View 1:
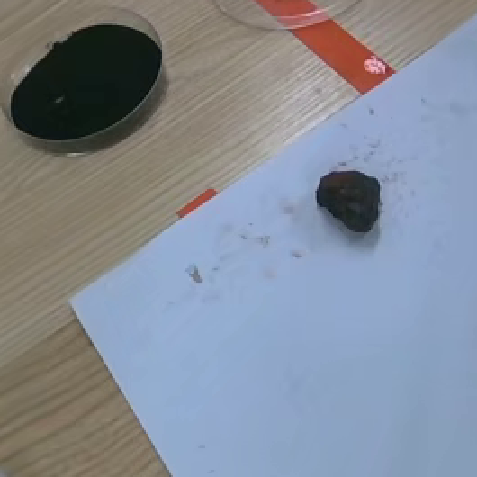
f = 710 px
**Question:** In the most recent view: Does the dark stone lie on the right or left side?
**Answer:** right

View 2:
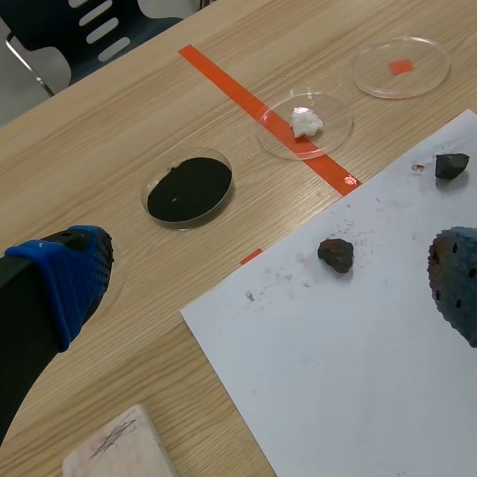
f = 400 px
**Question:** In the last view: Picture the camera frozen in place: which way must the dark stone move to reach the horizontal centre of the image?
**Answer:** left

